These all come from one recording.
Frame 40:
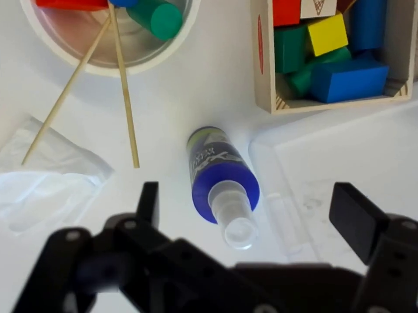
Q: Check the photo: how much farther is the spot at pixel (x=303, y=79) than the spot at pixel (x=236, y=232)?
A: That's about 13.6 centimeters.
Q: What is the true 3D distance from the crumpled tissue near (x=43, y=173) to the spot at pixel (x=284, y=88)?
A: Around 27.8 centimeters, point to point.
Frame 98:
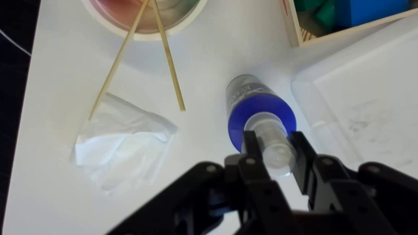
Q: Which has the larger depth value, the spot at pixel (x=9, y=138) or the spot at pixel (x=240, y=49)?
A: The farther one is the spot at pixel (x=9, y=138).
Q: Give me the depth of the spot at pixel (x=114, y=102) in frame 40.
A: Depth: 34.1 centimeters.
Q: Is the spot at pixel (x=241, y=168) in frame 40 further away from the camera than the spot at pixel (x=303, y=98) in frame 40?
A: No.
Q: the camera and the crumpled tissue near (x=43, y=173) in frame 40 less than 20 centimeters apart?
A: No.
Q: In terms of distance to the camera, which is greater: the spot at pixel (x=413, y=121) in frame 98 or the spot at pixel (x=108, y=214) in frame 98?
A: I'd go with the spot at pixel (x=108, y=214) in frame 98.
